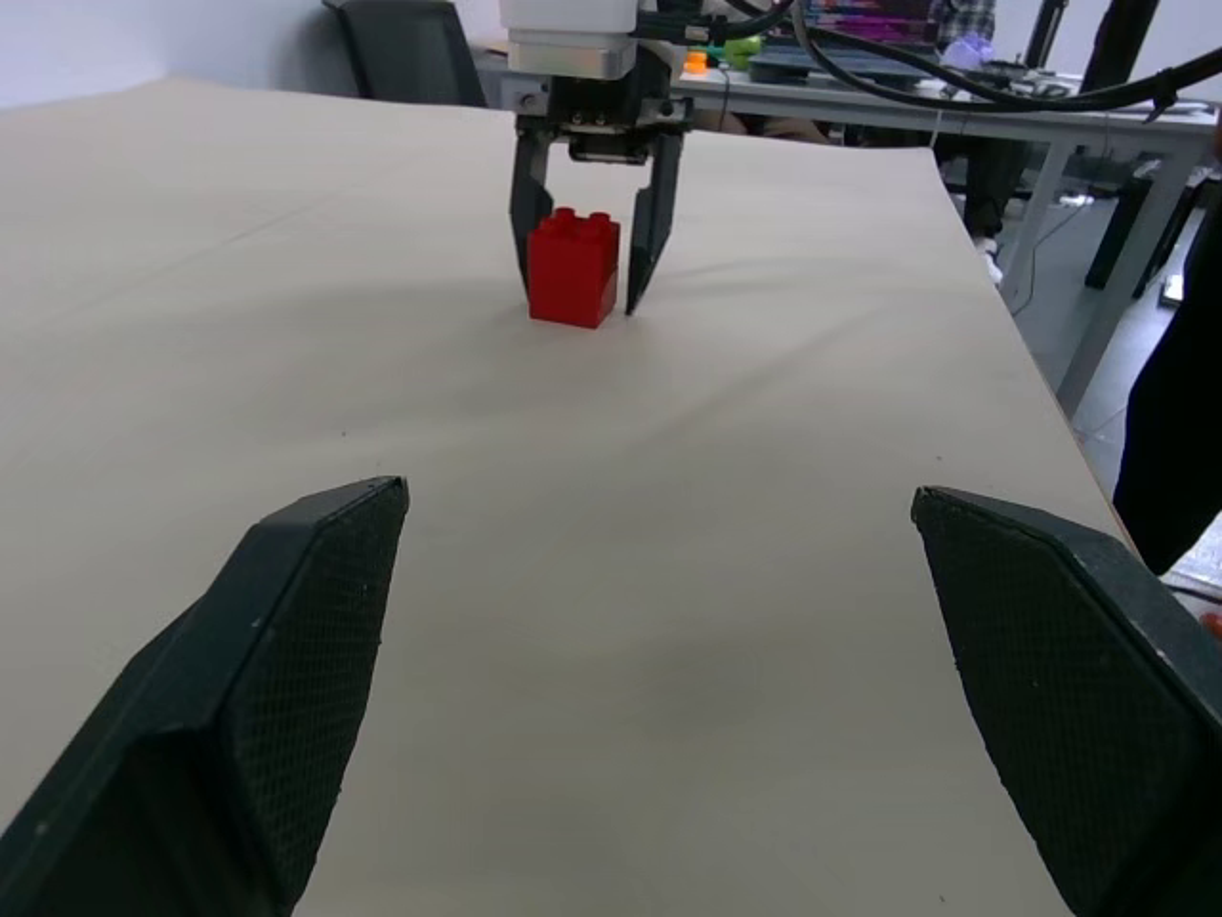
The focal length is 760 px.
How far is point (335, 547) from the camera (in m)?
0.08
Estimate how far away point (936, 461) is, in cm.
26.1
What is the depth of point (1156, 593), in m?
0.07
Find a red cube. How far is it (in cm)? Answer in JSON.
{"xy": [575, 253], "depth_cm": 31.7}
